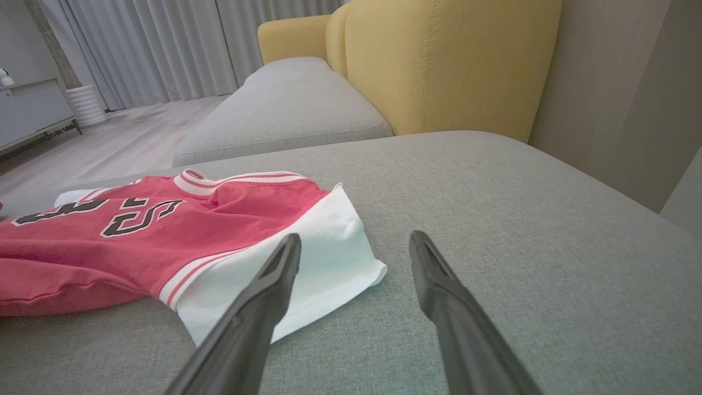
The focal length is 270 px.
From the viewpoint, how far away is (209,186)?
0.929 ft

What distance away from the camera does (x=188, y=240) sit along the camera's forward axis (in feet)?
0.702

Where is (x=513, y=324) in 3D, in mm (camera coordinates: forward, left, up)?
(175, -107, -69)

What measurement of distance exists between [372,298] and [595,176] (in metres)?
0.608

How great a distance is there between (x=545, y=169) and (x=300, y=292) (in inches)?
13.34

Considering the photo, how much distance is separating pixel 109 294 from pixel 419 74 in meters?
0.612

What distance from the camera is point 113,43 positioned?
2.877 metres

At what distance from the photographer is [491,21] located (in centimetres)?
49.8

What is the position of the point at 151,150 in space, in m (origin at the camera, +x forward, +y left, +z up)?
(1.768, 1.330, 0.463)

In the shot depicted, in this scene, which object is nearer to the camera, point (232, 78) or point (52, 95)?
point (52, 95)

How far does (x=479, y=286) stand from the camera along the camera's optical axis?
197 mm

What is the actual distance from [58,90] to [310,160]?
324.3 centimetres

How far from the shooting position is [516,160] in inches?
14.24

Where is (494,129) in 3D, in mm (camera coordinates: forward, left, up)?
(621, -333, 210)

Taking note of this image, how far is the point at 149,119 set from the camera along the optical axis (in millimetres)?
2574

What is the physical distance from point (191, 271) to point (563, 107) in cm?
73.9

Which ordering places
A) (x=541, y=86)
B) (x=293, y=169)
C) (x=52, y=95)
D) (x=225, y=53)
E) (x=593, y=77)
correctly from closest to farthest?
(x=293, y=169) → (x=593, y=77) → (x=541, y=86) → (x=52, y=95) → (x=225, y=53)

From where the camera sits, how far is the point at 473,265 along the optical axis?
0.213 metres

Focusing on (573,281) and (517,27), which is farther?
(517,27)

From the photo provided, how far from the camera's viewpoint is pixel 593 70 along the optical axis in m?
0.495

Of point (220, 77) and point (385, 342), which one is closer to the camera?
point (385, 342)

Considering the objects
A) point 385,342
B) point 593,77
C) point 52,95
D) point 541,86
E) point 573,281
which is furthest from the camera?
point 52,95

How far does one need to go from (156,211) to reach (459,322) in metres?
0.257
